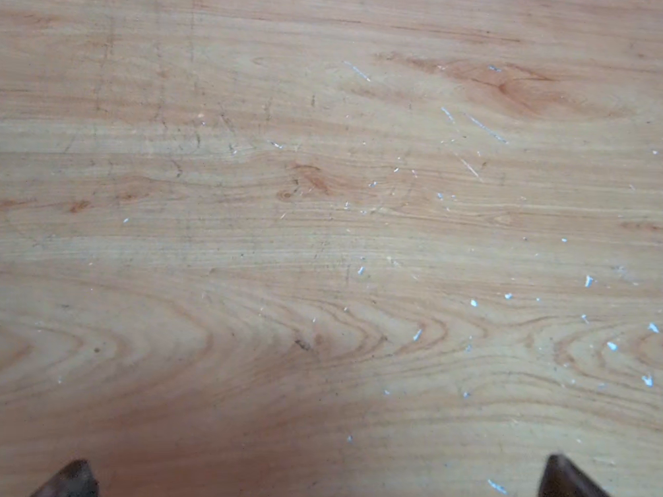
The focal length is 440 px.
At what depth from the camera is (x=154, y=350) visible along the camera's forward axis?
0.17 meters

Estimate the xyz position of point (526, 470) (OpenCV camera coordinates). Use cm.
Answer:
(7.2, 7.7, 17.4)

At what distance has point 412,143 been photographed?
26.2cm

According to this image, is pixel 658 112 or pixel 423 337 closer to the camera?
pixel 423 337

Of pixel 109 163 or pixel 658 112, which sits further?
pixel 658 112

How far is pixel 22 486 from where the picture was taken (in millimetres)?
143

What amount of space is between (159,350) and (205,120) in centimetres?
12.8

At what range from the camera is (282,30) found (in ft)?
1.00

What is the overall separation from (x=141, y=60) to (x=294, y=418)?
0.722 feet

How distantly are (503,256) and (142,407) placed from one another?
6.90 inches

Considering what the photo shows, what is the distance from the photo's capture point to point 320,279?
203 mm

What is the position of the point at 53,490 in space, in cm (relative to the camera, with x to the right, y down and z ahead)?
(-5.0, 4.0, 7.9)

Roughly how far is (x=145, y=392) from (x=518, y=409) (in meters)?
0.15

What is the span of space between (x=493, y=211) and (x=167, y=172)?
173mm

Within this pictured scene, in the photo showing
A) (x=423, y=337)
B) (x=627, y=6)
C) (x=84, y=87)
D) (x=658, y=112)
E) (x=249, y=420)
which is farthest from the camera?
(x=627, y=6)

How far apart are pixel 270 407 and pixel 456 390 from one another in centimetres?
7.6

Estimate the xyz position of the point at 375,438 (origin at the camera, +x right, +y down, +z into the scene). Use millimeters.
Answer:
(16, 66, 171)

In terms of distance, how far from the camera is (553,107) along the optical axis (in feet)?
0.99

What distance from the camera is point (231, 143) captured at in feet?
0.79

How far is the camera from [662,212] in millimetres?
263

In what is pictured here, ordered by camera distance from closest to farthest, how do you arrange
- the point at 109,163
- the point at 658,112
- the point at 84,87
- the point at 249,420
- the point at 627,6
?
the point at 249,420 < the point at 109,163 < the point at 84,87 < the point at 658,112 < the point at 627,6

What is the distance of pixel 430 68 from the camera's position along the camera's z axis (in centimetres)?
30.7

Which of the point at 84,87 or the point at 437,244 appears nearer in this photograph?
the point at 437,244
